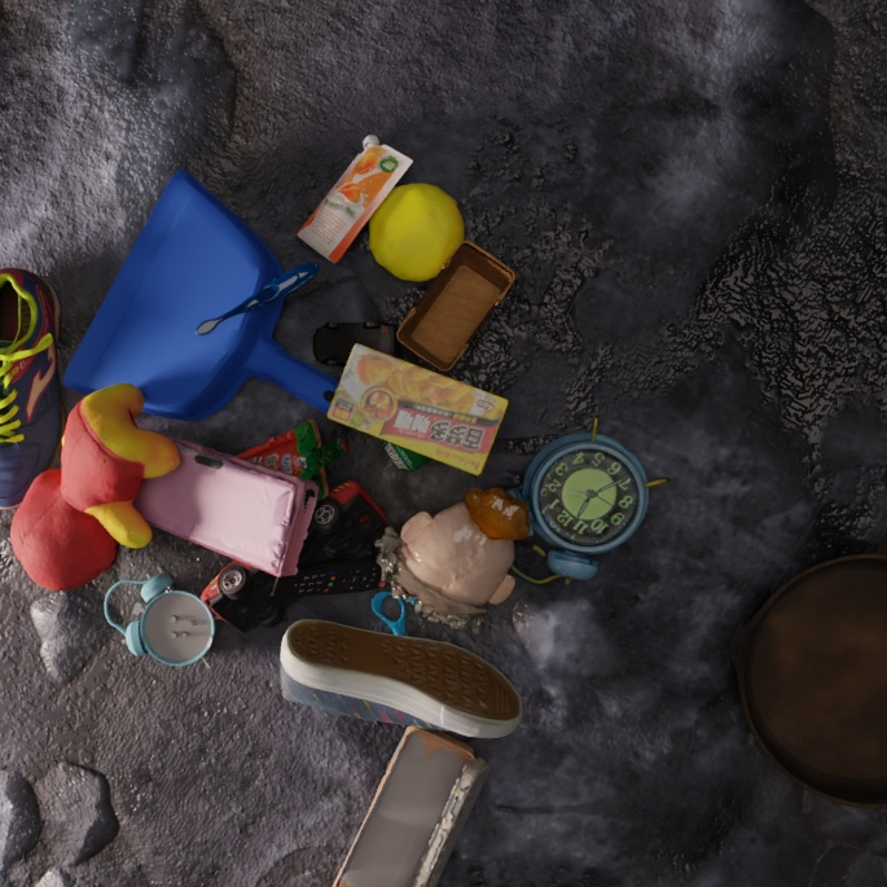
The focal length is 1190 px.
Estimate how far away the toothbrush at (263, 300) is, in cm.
111.7
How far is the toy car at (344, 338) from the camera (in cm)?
115.6
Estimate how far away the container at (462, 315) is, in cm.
112.8
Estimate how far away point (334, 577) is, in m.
1.130
